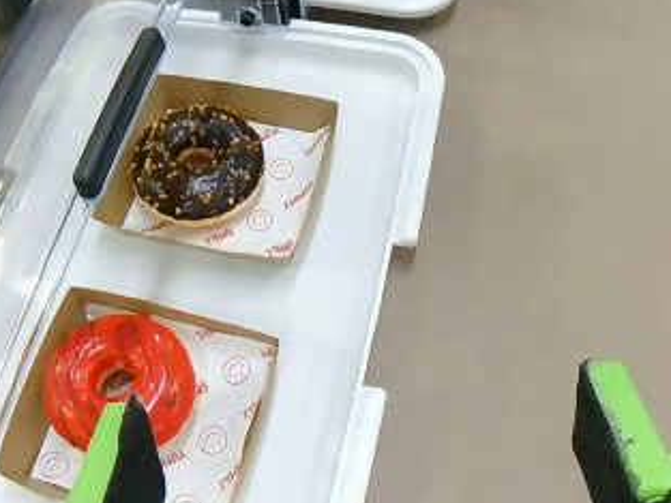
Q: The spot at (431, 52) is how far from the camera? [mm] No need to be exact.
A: 571
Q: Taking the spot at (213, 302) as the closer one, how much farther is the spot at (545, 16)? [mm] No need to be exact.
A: 124
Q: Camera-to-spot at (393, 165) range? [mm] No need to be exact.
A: 544
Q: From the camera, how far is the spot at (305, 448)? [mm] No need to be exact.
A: 456
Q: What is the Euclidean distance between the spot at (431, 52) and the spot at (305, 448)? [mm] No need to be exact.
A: 305
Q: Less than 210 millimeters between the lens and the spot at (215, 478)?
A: Nope
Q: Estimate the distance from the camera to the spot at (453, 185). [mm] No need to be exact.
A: 546
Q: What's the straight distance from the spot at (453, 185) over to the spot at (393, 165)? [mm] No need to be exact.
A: 45
